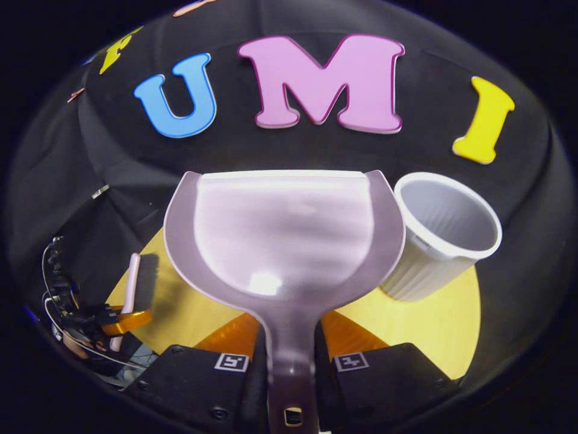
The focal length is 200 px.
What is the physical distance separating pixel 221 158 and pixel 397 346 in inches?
23.26

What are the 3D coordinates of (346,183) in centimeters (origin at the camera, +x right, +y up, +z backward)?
(5.6, 3.7, -18.1)

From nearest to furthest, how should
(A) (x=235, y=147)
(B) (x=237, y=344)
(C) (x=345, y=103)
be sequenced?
(B) (x=237, y=344)
(C) (x=345, y=103)
(A) (x=235, y=147)

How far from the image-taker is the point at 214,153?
1.674ft

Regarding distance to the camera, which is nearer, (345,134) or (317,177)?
(317,177)

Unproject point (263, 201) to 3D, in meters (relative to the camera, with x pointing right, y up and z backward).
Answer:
(-0.024, 0.017, -0.180)

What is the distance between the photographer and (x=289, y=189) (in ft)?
0.60

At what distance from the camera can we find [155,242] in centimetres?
56.3

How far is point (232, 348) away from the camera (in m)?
0.08

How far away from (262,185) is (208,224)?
0.07 meters

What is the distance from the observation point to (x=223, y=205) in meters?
0.18

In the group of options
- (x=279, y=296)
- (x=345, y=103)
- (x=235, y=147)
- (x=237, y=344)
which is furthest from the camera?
(x=235, y=147)

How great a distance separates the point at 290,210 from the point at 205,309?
38.0 cm

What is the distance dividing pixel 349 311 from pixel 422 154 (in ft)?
1.37

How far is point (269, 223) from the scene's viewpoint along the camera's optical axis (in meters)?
0.17

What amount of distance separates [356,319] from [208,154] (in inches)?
24.00

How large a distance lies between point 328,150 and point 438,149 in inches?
10.59

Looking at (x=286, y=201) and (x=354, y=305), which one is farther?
(x=354, y=305)

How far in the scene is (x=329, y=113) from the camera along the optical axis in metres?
0.34

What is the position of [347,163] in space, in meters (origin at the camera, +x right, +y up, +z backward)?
(0.143, 0.150, -0.445)

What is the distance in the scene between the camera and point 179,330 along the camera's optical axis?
0.33m

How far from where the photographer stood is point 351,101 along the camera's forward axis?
29.8 cm
